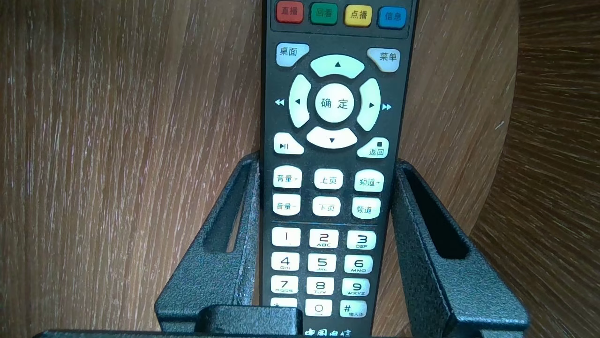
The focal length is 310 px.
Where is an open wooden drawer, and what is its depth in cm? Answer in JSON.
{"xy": [117, 140], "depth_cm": 12.9}
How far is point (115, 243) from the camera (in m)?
0.14
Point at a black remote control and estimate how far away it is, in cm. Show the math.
Position in the image: (335, 103)
Endpoints: (262, 166), (393, 168)
Span in the image = √((393 − 262)² + (168 − 166)²) = 131 px
Physical span ≈ 4.7 cm
Distance = focal length × physical span ÷ span in the image = 310 × 4.7 ÷ 131 = 11.1 cm
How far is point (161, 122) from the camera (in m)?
0.13
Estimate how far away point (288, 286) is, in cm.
12.4
